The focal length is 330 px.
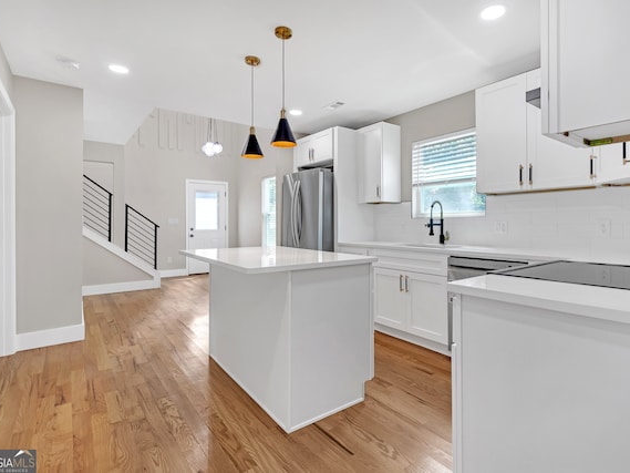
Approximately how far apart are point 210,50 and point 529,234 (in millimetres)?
3113

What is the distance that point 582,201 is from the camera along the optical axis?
2605 millimetres

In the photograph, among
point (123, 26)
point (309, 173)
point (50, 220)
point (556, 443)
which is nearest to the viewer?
point (556, 443)

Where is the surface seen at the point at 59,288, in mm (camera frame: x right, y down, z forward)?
(-2524, 515, 3314)

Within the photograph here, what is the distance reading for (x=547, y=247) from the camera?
2.80 m

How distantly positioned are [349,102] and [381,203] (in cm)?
130

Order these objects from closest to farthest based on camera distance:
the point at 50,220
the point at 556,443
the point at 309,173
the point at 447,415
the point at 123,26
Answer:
the point at 556,443 < the point at 447,415 < the point at 123,26 < the point at 50,220 < the point at 309,173

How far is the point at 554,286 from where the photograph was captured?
3.59ft

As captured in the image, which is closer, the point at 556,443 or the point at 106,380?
the point at 556,443

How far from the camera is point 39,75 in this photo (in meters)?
3.13

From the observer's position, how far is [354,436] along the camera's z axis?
71.7 inches

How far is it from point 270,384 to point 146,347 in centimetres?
178

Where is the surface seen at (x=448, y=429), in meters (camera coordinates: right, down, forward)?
(0.76, 1.09, 1.86)

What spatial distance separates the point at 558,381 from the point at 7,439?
260 centimetres

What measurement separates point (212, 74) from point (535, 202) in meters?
3.13

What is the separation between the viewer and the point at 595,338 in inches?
34.3

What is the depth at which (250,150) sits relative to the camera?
116 inches

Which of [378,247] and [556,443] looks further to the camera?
[378,247]

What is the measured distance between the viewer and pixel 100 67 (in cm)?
297

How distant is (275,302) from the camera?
78.5 inches

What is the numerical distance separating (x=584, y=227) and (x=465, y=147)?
4.32 feet

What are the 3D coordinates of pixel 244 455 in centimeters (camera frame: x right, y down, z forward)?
(-36, 111, 168)
